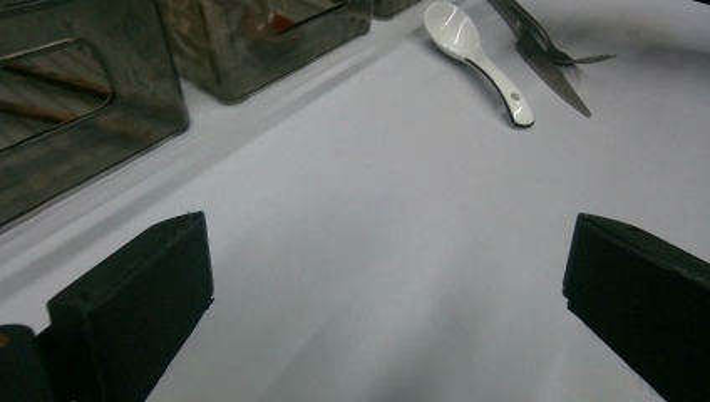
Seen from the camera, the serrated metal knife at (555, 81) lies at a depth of 26.7cm.
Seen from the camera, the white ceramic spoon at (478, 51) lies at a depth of 26.6cm.
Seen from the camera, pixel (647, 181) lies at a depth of 20.6cm.
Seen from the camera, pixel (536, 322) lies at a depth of 14.5cm.
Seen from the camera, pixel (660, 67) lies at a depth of 29.8cm.
